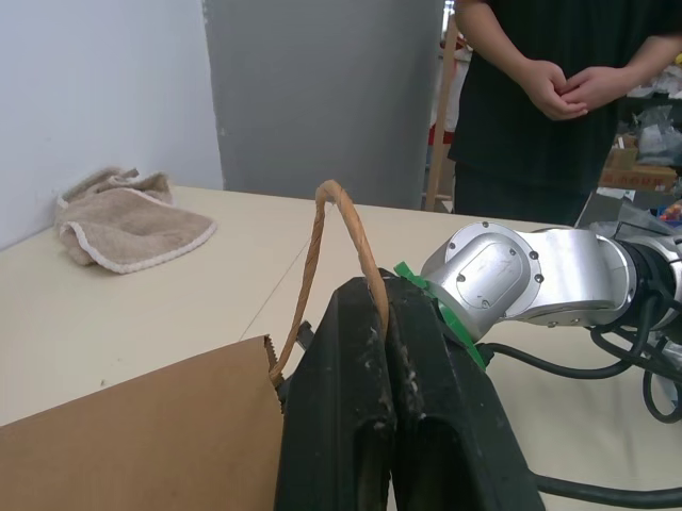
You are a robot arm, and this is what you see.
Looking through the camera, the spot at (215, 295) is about 48 centimeters away.
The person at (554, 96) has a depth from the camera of 77 centimeters.
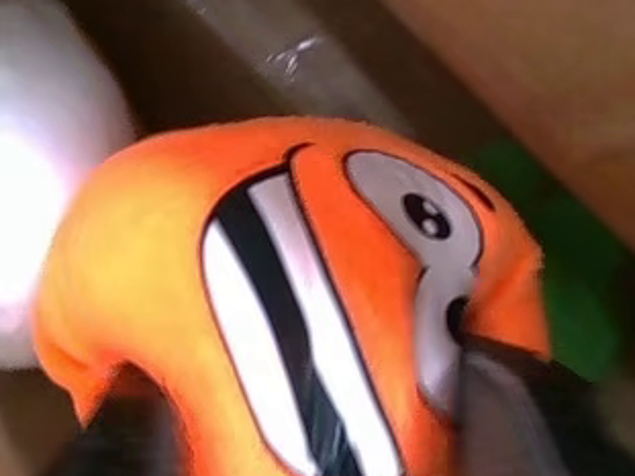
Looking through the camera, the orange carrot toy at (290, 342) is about 9 centimeters away.
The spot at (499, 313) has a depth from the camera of 11 centimeters.
